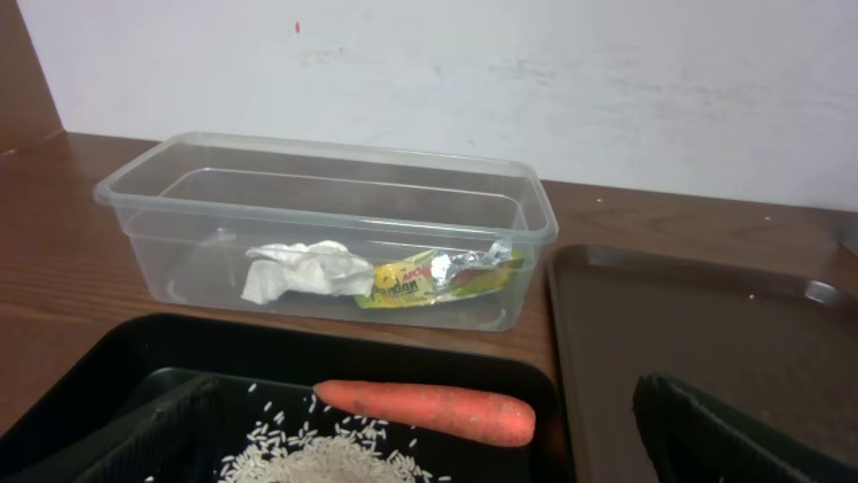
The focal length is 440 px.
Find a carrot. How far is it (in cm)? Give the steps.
Location: (429, 411)
Edges: (314, 386), (535, 426)
Span in the image = √((535 - 314)² + (426 - 386)²) = 225 px
Real span ≈ 13.9 cm
Depth = focal length · real span / span in the image = 440 · 13.9 / 225 = 27.2 cm
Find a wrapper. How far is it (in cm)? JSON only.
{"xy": [436, 274], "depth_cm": 31.4}
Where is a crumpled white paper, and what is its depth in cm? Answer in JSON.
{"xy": [309, 269], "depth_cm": 31.7}
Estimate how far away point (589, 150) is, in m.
0.60
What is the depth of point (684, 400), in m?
0.08
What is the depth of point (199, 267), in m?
0.32
